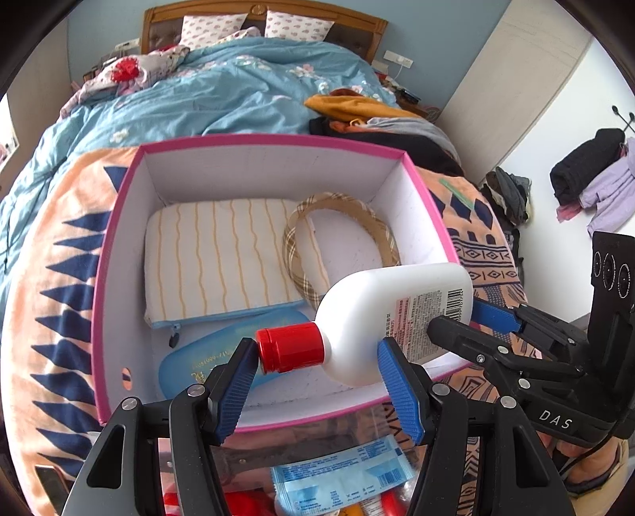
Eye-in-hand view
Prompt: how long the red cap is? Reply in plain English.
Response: Along its longest axis, the red cap measures 31 millimetres.

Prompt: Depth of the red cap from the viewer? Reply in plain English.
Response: The red cap appears at a camera distance of 109 millimetres.

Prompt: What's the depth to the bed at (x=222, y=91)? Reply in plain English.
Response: Seen from the camera, the bed lies at a depth of 567 millimetres.

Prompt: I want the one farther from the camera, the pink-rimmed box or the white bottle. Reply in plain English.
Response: Comparing how far the pink-rimmed box and the white bottle are from the camera, the farther is the pink-rimmed box.

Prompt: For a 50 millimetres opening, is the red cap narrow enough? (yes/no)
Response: Yes

